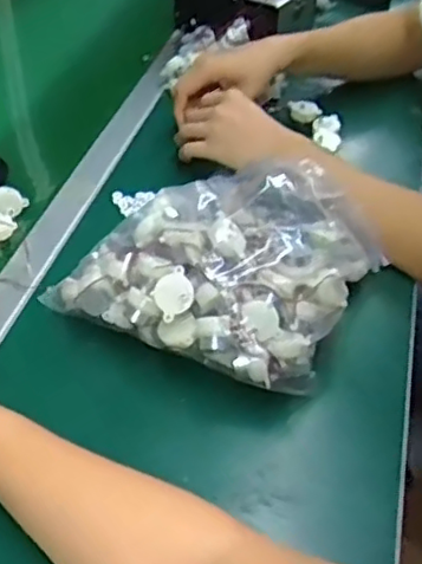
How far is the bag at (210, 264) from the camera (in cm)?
64.6
